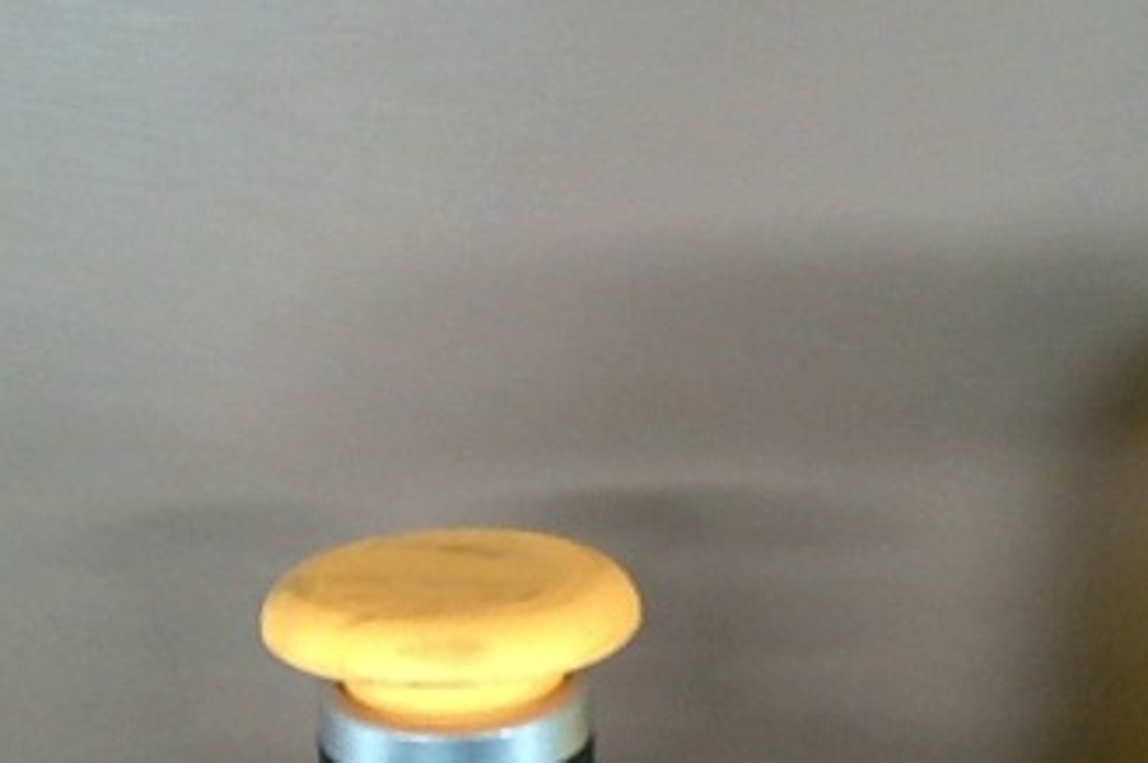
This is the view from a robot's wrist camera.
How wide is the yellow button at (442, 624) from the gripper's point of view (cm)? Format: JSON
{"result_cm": 3.9}

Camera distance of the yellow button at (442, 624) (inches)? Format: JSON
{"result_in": 5.3}

